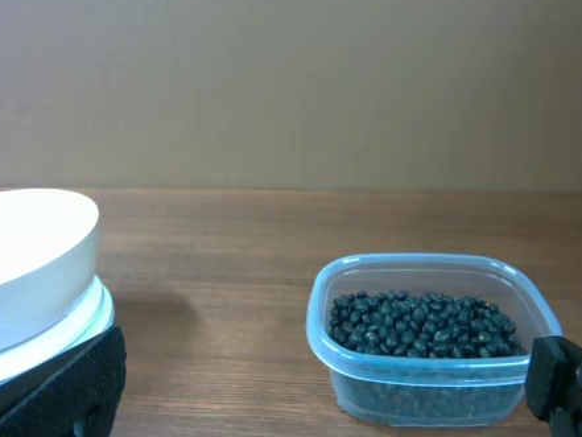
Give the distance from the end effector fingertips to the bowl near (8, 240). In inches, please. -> 16.2 inches.
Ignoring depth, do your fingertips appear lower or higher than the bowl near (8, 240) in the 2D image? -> Lower.
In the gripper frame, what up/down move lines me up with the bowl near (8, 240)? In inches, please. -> Down: 4.8 inches.
